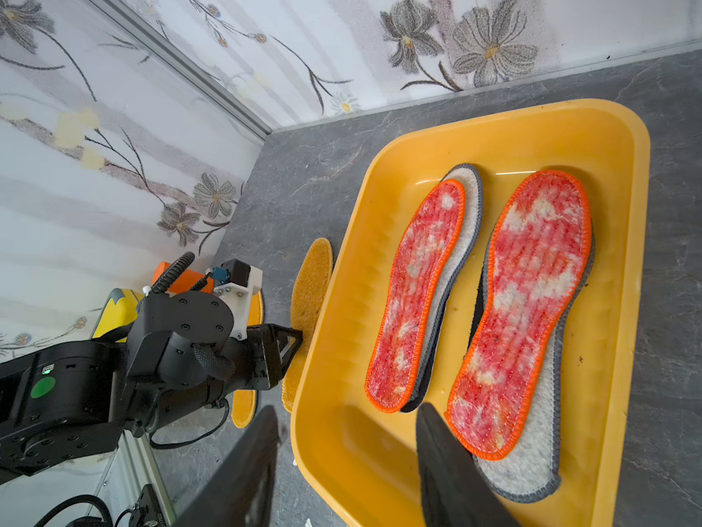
What's your best estimate of how long the red-speckled insole seen at (433, 231) is? [centimeters] Round it. Answer in a sentence.
The longest visible dimension of the red-speckled insole seen at (433, 231) is 24 cm.

Distance of the red-speckled insole seen at (433, 231) from the lens? [centimeters] Round it. Answer in a sentence.
From where the picture was taken, the red-speckled insole seen at (433, 231) is about 33 cm away.

